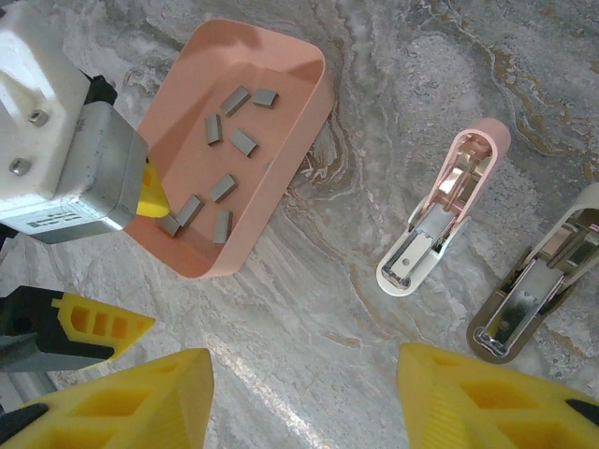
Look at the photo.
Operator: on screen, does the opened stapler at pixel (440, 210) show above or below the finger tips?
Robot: above
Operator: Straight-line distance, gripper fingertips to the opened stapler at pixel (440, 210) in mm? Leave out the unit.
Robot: 149
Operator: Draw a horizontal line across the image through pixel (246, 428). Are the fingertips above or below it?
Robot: above
